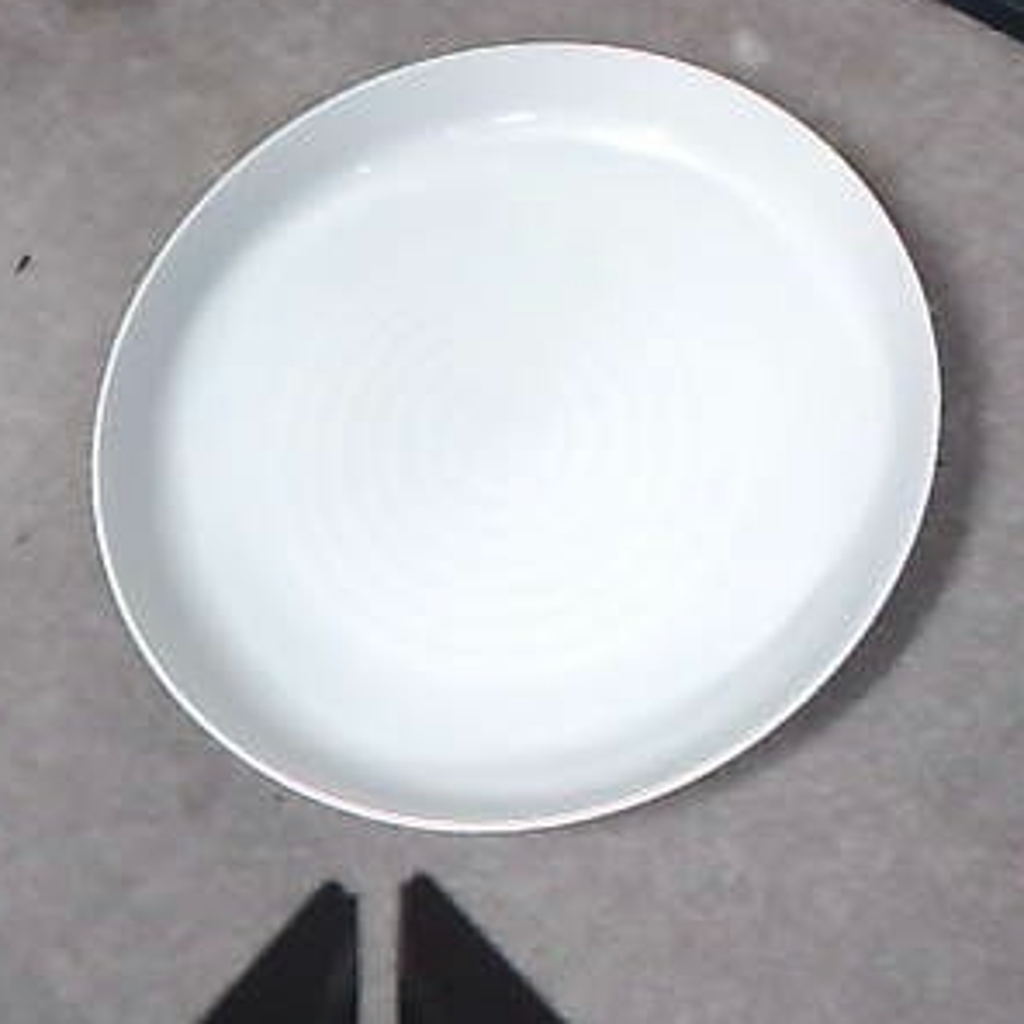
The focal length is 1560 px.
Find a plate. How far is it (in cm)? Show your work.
Position in the image: (517, 423)
Edges: (95, 439), (939, 439)
Apparent size = 939 - 95 = 844 px
Actual size: about 18.7 cm
Distance from the camera = focal length * actual size / apparent size = 1560 * 18.7 / 844 = 34.6 cm
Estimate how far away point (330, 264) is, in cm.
37.9
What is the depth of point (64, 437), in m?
0.388
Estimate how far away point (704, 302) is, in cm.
35.1
